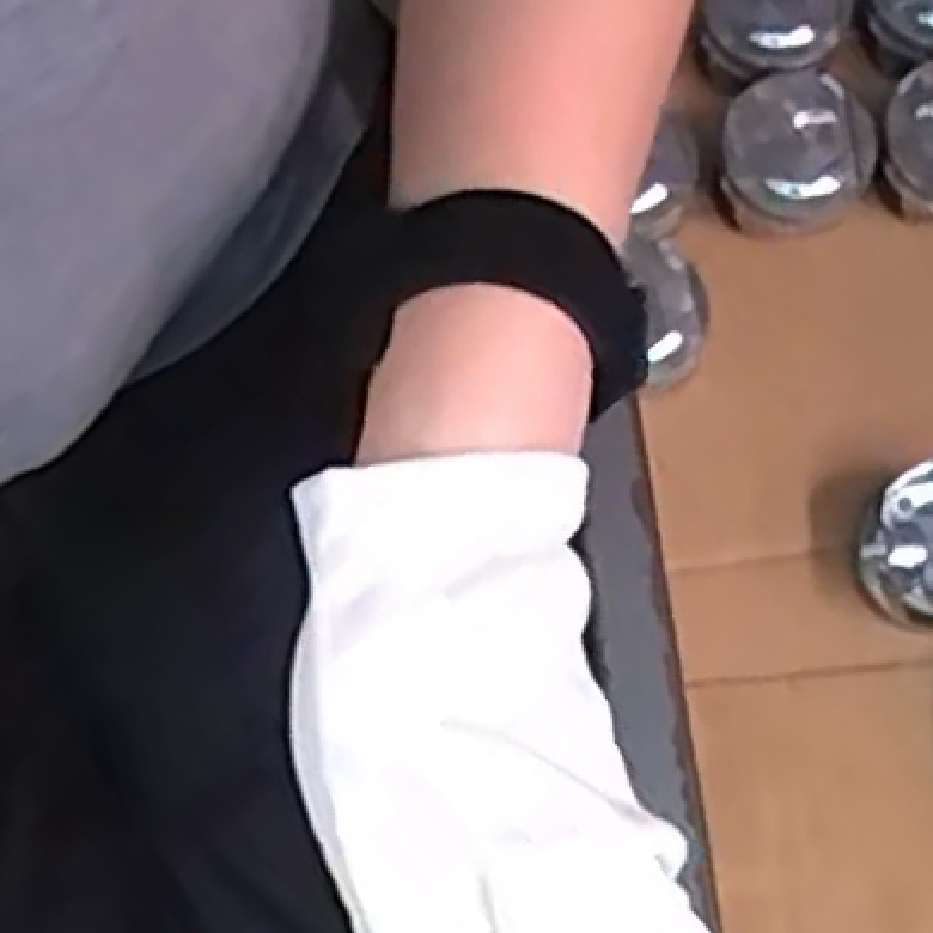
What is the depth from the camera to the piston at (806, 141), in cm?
89.8
